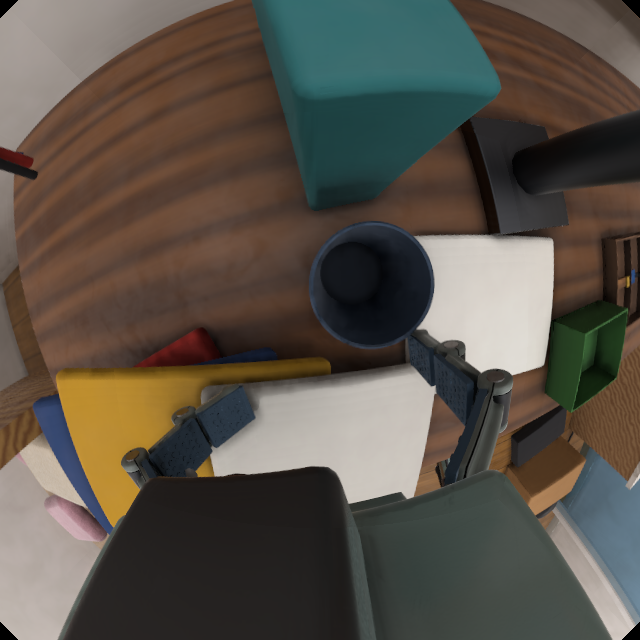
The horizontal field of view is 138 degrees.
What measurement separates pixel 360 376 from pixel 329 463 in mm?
75

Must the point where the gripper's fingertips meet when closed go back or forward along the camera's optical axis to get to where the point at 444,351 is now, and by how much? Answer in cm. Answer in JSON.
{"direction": "back", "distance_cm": 4.3}

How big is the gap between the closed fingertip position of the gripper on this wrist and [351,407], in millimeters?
47

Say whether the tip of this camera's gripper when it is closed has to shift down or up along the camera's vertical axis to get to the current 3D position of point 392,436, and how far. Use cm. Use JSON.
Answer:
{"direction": "down", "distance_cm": 6.6}

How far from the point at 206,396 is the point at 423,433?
197mm

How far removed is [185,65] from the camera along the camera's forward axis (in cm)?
16.6

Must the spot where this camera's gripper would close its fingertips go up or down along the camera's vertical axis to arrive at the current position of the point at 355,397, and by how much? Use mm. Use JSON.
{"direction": "down", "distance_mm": 22}

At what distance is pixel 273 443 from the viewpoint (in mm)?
170

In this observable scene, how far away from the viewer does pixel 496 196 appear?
0.189 meters

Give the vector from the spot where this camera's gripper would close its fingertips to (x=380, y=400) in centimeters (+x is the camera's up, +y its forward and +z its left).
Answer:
(-2.8, 3.2, -5.3)

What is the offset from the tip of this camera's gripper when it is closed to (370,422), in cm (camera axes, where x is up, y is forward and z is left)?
(-4.7, 3.1, -4.6)

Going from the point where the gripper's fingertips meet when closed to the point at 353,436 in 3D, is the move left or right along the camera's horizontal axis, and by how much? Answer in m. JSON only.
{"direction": "right", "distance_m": 0.031}

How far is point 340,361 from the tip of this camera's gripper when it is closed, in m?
0.085

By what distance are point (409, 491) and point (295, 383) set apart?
192 millimetres

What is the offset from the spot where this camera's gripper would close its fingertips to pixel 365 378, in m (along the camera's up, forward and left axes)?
(-0.008, 0.025, -0.039)

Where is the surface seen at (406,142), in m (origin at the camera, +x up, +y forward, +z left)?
(0.067, 0.081, -0.033)

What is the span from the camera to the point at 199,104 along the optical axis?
182 mm

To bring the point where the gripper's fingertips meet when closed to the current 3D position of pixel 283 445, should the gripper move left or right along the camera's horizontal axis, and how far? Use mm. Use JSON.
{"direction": "left", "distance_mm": 21}

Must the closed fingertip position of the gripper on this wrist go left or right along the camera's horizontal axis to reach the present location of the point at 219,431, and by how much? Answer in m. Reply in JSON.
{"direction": "left", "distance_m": 0.052}

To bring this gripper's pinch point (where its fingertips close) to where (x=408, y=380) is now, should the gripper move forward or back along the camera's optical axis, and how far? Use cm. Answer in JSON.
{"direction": "forward", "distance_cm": 4.1}
